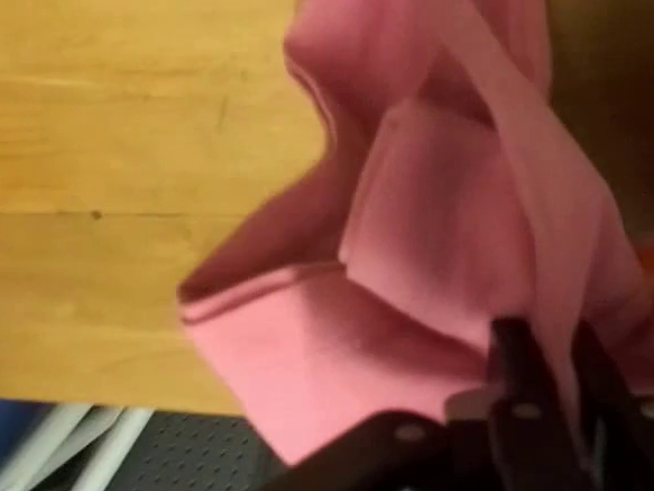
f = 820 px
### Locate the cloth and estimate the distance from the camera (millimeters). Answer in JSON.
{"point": [448, 224], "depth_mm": 175}

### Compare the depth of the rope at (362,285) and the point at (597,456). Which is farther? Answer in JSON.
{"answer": null}

